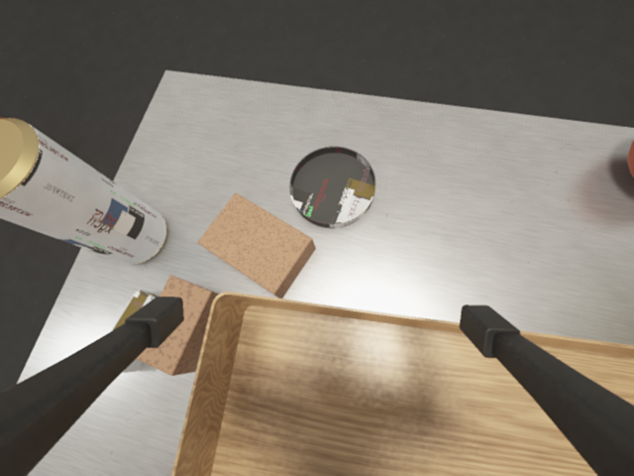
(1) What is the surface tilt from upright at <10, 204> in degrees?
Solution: 0°
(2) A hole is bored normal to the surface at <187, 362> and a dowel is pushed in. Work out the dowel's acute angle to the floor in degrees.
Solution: 0°
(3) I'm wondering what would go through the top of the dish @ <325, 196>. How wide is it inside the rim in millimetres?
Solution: 73 millimetres
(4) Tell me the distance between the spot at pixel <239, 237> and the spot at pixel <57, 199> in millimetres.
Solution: 113 millimetres
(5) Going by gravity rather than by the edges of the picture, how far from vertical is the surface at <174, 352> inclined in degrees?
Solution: 89°
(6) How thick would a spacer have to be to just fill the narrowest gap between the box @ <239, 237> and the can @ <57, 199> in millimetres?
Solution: 44 millimetres
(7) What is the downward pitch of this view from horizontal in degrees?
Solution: 71°
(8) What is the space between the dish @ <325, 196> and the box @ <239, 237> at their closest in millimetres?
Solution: 17 millimetres
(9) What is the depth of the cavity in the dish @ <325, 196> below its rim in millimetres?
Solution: 9 millimetres
